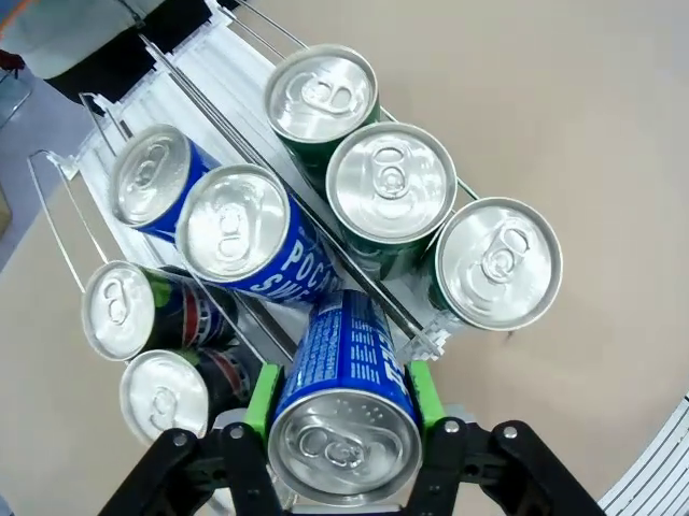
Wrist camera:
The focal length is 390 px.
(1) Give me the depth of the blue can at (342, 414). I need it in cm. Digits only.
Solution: 10.7
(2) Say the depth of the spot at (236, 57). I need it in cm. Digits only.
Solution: 32.3
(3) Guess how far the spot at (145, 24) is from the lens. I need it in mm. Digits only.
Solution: 346
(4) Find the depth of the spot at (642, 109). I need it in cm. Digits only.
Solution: 28.2
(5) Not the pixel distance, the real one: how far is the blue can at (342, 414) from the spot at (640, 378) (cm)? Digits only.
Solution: 29.8
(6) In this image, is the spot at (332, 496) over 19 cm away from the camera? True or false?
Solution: false
